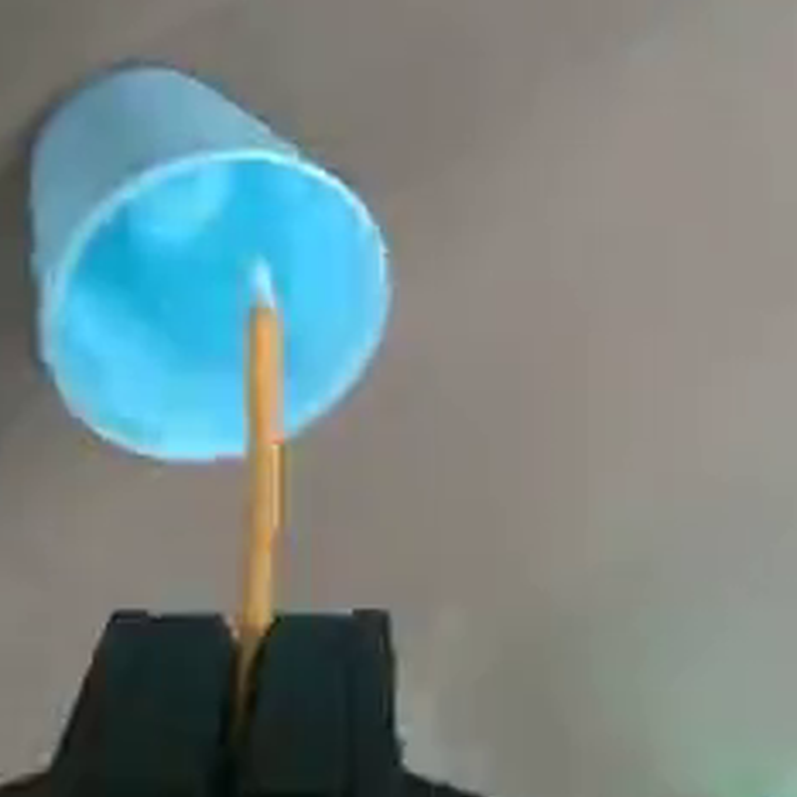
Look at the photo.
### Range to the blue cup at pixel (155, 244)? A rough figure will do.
about 36 cm

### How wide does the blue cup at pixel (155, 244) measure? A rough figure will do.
about 8 cm

